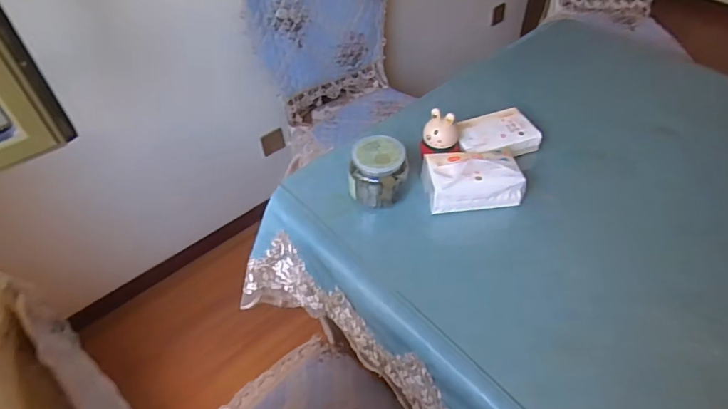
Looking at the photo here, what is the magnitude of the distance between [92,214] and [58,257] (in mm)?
155

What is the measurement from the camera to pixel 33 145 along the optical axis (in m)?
0.714

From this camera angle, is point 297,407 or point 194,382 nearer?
point 297,407

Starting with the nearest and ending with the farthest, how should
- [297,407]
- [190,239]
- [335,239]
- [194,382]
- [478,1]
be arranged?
[335,239]
[297,407]
[194,382]
[190,239]
[478,1]

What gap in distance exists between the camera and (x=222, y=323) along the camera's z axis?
1.584 meters

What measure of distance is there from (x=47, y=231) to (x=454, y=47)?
5.884ft

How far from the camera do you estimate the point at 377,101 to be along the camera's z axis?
5.203 ft

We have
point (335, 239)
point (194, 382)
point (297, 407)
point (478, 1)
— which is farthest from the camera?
point (478, 1)

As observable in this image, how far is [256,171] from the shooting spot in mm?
1686

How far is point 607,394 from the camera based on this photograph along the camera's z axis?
0.644m

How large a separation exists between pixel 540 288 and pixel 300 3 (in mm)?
1019

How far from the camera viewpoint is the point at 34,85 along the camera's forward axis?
690 mm

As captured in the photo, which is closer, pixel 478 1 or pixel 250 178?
pixel 250 178

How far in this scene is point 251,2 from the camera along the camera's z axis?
124.2 centimetres

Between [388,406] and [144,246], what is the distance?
1.042 m

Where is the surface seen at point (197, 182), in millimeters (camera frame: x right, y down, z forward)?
(-583, -79, 1624)

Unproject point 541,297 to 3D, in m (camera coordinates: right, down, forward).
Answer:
(0.293, 0.153, 0.764)

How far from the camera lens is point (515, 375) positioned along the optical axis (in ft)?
2.449

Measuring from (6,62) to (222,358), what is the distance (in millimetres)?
1114

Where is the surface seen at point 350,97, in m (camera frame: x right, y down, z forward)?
(-0.046, -0.374, 1.625)

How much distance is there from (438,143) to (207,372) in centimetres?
111.1

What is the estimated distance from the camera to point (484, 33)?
86.67 inches

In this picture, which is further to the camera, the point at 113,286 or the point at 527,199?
the point at 113,286
